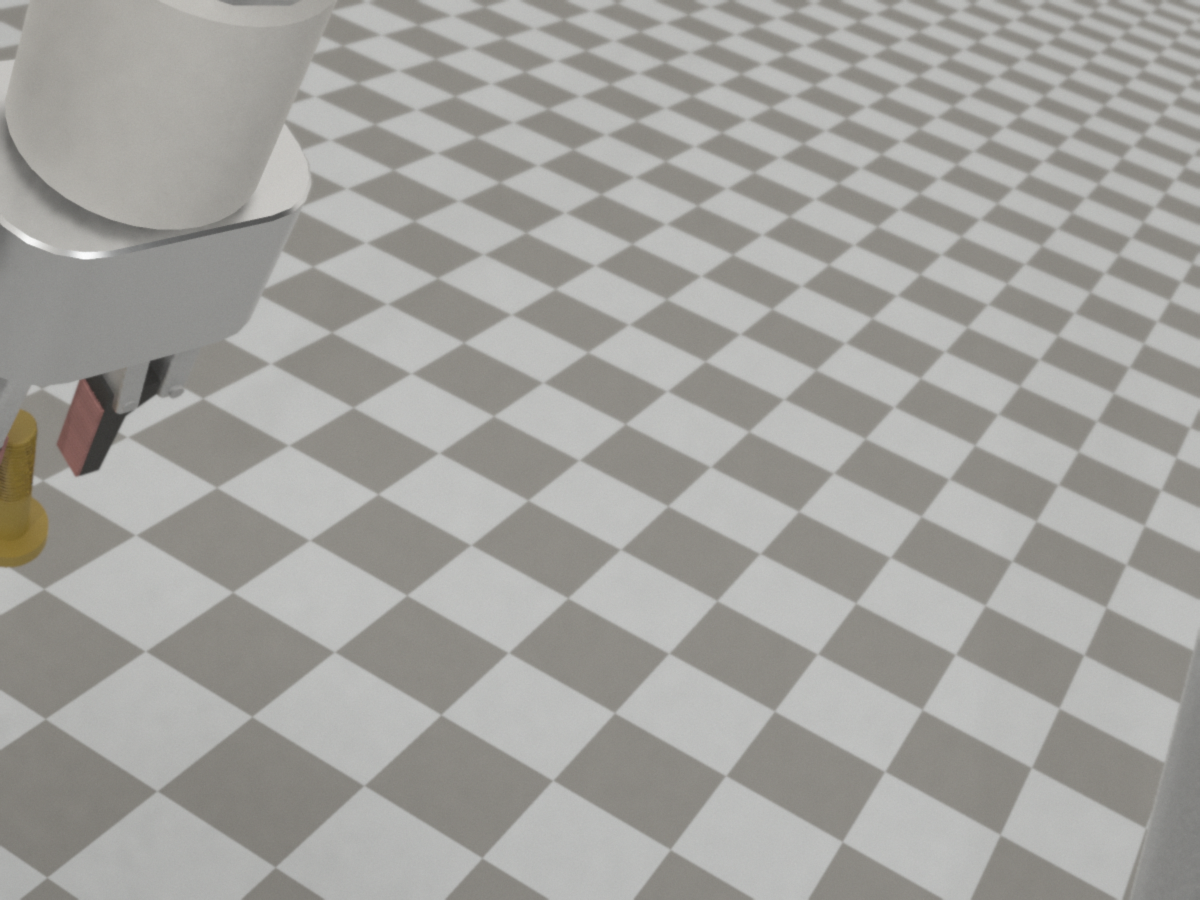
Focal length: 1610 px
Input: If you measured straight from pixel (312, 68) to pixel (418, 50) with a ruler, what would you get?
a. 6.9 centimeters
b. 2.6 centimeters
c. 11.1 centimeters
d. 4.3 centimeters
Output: c
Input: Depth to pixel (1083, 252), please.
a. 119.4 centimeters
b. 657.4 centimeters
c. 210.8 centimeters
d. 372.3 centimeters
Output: a
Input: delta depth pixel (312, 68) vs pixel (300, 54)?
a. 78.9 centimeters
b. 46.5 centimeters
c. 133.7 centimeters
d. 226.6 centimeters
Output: a
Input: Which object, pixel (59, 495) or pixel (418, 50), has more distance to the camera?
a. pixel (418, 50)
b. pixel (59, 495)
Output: a
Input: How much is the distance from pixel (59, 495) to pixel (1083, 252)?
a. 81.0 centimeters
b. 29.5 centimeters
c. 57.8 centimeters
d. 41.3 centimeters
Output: a
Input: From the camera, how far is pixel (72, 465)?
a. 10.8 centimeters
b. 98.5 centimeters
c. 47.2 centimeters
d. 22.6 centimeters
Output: c
